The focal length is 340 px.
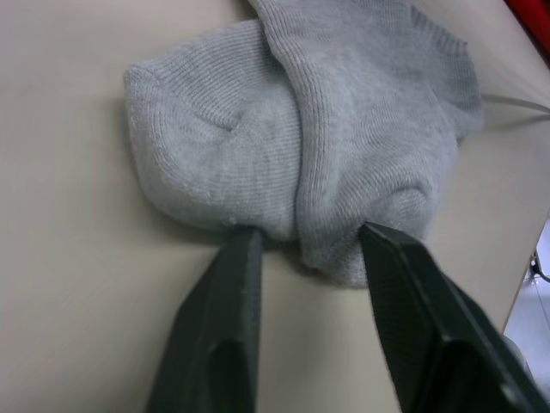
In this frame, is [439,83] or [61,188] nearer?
[61,188]

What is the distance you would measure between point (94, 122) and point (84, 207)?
0.073 ft

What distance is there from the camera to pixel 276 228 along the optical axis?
0.097m

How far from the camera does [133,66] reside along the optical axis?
9.3cm

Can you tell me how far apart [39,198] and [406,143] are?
0.111 metres

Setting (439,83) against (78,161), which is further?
(439,83)

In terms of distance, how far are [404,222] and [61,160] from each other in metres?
0.099

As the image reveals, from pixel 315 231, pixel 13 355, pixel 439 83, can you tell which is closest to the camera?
pixel 13 355

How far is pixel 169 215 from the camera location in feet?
0.282

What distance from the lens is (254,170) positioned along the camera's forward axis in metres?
0.092

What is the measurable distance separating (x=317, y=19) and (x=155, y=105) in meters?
0.077

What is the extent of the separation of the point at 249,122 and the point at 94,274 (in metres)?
0.057

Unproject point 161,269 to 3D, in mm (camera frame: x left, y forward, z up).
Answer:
(28, 84, -16)

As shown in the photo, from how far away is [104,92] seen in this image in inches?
3.47

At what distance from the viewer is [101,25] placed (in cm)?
9.4

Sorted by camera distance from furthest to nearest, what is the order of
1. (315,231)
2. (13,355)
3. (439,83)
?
1. (439,83)
2. (315,231)
3. (13,355)

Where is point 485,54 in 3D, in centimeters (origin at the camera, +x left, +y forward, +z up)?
(-12.4, 19.7, 8.9)

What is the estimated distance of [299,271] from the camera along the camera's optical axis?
0.315 ft

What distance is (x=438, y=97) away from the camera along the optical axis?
170 millimetres

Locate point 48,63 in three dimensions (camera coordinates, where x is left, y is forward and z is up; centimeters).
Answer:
(5.8, 8.7, 3.7)

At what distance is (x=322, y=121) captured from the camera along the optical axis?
9.9 centimetres

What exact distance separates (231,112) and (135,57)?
0.030 meters

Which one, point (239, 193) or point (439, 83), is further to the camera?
point (439, 83)
